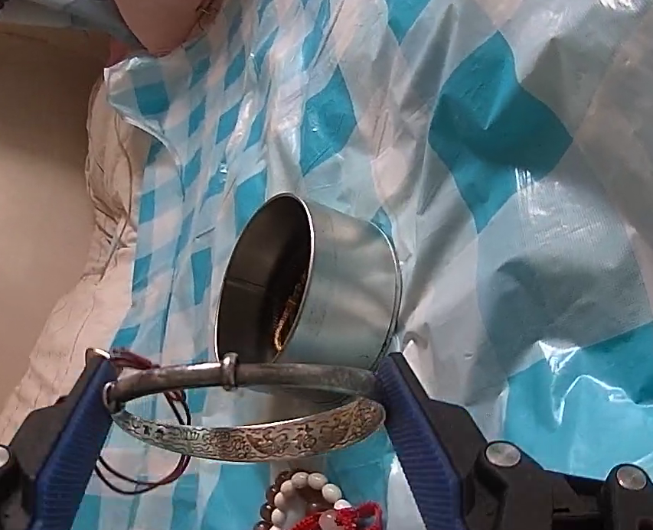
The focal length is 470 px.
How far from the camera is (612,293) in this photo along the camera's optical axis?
0.368 feet

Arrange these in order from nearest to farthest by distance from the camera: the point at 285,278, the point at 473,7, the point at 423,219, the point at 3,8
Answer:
the point at 473,7
the point at 423,219
the point at 285,278
the point at 3,8

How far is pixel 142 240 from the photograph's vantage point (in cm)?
63.0

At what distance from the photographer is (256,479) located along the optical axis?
0.260 metres

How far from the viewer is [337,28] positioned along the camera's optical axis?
291 mm

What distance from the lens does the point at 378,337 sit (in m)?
0.203

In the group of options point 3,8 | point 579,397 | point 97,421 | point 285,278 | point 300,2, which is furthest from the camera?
point 3,8

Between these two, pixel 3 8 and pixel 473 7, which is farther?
pixel 3 8

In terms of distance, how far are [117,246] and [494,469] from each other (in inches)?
30.12

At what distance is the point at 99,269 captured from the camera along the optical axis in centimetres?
83.6

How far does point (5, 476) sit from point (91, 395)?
1.32 inches

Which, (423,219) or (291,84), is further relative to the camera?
(291,84)

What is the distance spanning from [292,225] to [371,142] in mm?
60

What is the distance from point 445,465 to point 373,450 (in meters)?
0.109

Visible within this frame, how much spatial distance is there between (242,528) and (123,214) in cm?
71.5

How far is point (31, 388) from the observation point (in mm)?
599

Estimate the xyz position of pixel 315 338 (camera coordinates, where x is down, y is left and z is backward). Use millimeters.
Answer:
(30, 4, -189)

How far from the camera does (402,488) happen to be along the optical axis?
156mm

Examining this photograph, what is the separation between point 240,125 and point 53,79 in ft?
3.071

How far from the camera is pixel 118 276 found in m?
0.656

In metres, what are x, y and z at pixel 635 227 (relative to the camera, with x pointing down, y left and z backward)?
(-0.009, -0.082, -0.103)

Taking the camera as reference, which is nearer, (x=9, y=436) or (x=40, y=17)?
(x=9, y=436)

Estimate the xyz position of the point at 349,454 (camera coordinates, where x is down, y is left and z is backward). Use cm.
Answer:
(8.2, -1.2, -19.3)
